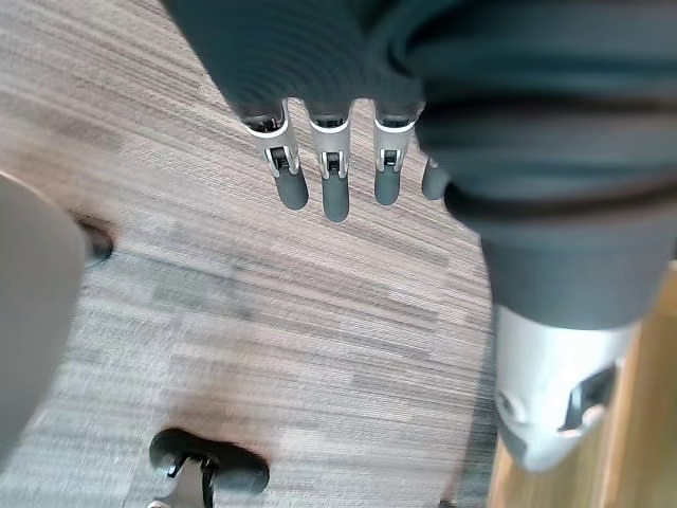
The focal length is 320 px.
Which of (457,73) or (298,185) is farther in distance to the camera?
(298,185)

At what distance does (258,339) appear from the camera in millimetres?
541

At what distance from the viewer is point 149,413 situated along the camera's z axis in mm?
482

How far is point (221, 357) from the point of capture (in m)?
0.52

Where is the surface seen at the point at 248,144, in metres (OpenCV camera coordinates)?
(-0.167, -0.199, 0.534)

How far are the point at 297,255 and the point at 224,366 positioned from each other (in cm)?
21.9

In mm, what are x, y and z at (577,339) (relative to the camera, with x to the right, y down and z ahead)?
(45, 15, 62)

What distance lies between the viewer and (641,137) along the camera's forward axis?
0.05 m

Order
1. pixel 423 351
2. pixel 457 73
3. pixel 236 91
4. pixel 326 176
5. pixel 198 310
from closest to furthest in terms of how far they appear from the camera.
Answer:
pixel 457 73, pixel 236 91, pixel 326 176, pixel 198 310, pixel 423 351

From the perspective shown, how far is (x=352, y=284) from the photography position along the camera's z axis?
1.979ft

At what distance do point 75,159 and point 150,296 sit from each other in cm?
21.8

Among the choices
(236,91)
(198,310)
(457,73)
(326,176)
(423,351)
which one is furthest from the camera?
(423,351)

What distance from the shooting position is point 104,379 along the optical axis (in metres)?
0.46

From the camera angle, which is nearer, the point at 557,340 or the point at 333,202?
the point at 557,340

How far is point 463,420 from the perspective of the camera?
2.241ft

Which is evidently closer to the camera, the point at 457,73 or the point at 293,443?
the point at 457,73

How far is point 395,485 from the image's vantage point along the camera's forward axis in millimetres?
623

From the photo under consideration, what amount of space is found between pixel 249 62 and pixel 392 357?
2.027 feet

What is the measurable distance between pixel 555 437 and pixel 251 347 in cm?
51.7

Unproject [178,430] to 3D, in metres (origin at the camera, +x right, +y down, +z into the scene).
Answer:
(-0.262, 0.258, 0.493)

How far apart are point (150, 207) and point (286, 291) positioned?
0.801ft

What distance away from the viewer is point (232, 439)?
52.3 cm

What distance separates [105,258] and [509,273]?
0.55m
